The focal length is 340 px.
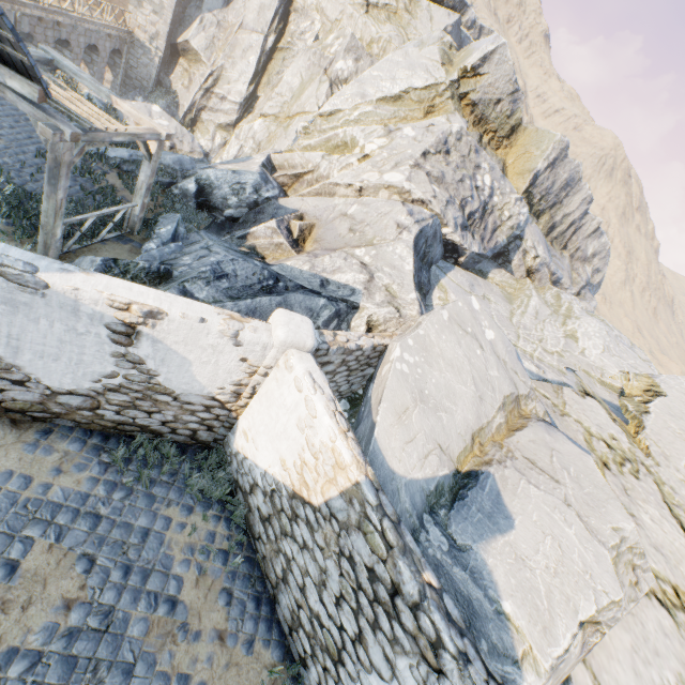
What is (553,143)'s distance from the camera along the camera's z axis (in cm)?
1928

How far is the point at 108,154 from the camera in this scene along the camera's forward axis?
11.8 meters

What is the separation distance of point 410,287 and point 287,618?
292 inches

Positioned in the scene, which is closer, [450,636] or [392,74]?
[450,636]

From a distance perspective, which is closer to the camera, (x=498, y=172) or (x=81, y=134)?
(x=81, y=134)

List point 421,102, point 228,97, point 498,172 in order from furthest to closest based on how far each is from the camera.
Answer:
point 228,97
point 421,102
point 498,172

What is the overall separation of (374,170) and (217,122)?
69.9 feet

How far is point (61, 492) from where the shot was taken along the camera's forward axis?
197 inches

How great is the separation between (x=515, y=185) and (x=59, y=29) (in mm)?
29257

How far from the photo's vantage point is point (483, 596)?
4.24 meters

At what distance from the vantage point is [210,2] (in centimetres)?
2691

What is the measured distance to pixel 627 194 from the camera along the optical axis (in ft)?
192

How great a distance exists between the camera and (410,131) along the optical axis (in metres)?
13.9

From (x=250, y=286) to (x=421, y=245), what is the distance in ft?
19.7

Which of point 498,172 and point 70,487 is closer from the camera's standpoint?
point 70,487

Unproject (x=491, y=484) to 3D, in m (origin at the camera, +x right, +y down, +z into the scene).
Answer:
(2.39, 2.27, 5.49)

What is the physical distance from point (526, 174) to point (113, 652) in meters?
24.9

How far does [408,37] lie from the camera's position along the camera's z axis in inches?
946

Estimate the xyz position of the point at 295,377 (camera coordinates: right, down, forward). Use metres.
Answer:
(-0.70, 0.52, 5.15)

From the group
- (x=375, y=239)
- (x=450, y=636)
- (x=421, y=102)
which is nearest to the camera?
(x=450, y=636)

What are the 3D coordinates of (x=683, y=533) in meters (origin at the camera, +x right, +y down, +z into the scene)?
(6.66, 3.73, 6.69)

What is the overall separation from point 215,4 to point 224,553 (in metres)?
37.7

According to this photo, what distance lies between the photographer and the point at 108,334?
4578 mm
